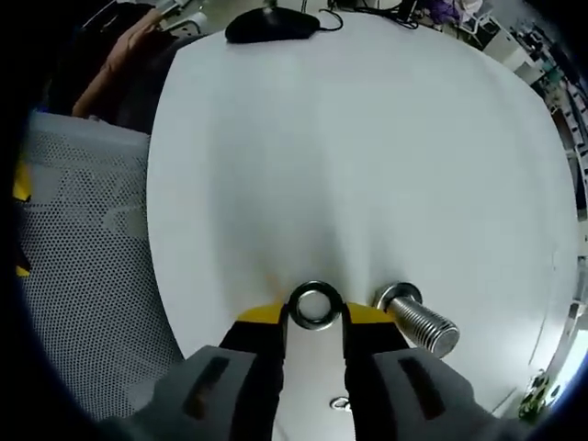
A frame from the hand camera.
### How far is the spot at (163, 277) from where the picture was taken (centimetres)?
~12.9 centimetres

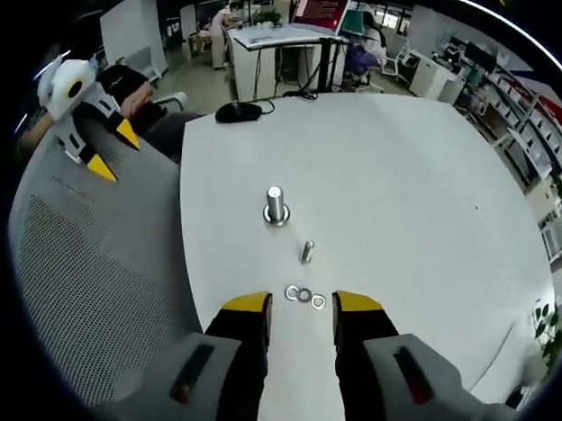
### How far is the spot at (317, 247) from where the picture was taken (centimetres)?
~24.7 centimetres

